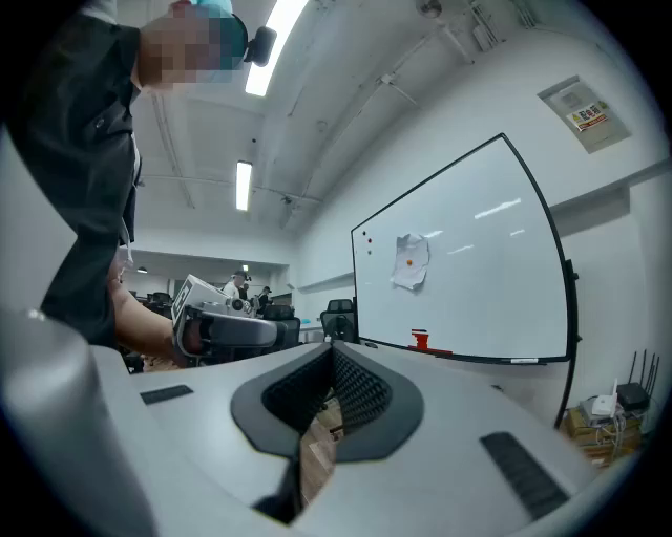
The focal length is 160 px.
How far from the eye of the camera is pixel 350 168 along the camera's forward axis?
2305mm

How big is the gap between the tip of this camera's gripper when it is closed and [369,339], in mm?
1108

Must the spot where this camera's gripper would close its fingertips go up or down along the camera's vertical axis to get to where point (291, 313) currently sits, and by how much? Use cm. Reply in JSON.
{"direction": "down", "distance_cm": 50.7}

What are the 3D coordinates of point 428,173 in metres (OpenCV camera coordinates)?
(0.825, -0.844, 1.193)

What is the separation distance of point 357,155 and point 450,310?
8.023 feet

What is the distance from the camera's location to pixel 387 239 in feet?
3.31

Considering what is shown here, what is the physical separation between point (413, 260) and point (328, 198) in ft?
8.28

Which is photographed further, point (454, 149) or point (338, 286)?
point (338, 286)

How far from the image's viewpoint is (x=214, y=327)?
0.13 m

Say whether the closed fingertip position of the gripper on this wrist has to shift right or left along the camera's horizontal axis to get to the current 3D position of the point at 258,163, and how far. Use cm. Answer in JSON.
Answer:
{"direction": "left", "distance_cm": 131.5}

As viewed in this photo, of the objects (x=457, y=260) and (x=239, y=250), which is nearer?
(x=457, y=260)

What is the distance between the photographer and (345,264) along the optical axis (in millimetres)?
2268

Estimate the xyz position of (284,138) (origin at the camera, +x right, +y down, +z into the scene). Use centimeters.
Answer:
(-78.2, -188.8, 189.9)

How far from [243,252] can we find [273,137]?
279.2cm

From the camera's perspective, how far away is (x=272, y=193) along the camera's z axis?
9.668 feet

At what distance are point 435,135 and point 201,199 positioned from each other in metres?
4.46

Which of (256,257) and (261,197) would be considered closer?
(261,197)

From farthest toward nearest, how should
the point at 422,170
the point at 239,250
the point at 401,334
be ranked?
1. the point at 239,250
2. the point at 422,170
3. the point at 401,334

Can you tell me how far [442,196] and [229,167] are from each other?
10.733 feet

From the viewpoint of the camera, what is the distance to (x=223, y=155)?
2004 millimetres

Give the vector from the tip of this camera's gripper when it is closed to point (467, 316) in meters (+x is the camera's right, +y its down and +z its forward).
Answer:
(0.570, 0.160, 0.450)

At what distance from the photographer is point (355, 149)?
203.6cm

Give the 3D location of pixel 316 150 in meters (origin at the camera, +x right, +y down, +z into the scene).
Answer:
(-0.326, -1.844, 2.169)

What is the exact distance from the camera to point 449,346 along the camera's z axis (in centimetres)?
59.8

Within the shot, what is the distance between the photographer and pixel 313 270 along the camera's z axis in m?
3.27

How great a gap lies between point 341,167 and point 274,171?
118.7cm

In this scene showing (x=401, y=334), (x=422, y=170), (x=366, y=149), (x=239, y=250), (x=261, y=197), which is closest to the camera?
(x=401, y=334)
